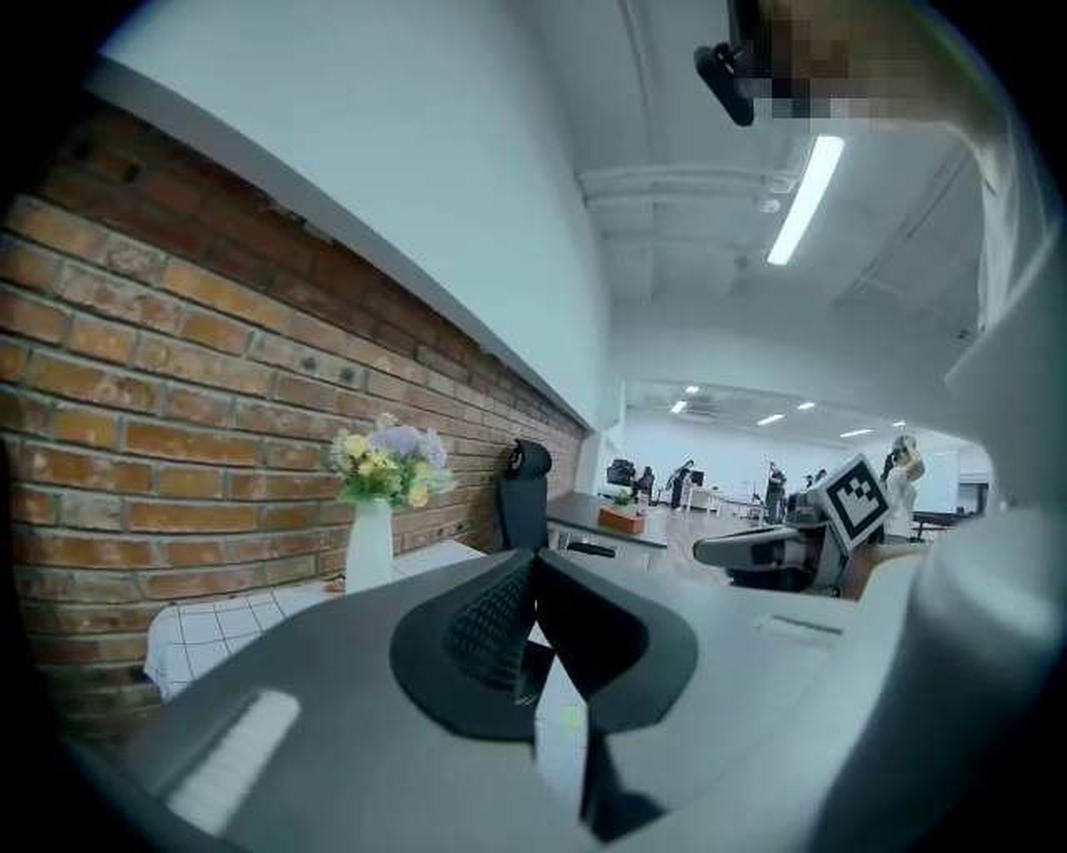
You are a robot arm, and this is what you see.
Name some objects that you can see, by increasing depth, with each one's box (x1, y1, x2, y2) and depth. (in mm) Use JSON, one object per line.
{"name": "flower bouquet", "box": [328, 415, 455, 593], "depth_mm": 384}
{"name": "white vase", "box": [345, 498, 393, 593], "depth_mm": 395}
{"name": "black office chair", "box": [497, 440, 615, 558], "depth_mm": 1044}
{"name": "brown planter box", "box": [599, 506, 645, 535], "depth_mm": 1348}
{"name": "gray desk", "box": [547, 491, 667, 570], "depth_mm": 1537}

